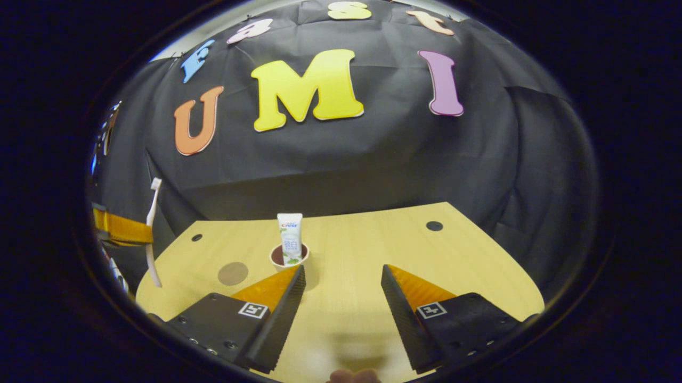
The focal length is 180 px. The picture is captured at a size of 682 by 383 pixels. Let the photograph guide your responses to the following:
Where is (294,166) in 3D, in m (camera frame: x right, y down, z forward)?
(-0.149, -0.104, 0.517)

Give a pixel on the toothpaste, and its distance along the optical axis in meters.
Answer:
(290, 239), 0.293 meters

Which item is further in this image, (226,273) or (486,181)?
(486,181)

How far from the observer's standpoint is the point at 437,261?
31.9 cm

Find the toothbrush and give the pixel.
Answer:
(151, 258)

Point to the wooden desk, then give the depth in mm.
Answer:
[362,249], 407 mm

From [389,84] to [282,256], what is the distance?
1.911 feet

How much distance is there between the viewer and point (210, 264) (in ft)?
1.124

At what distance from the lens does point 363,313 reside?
0.231 m

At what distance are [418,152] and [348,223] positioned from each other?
339 millimetres

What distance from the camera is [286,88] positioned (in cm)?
42.0

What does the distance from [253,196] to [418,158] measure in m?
0.587

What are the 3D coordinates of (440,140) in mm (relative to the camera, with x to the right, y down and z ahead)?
(318, -205, 461)

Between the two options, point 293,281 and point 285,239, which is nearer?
point 293,281

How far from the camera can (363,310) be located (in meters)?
0.236

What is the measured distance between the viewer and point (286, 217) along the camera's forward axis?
0.978 feet

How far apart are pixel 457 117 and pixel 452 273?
526 millimetres

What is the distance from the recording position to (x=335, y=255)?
0.396 metres

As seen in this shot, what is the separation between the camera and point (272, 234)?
1.660 ft
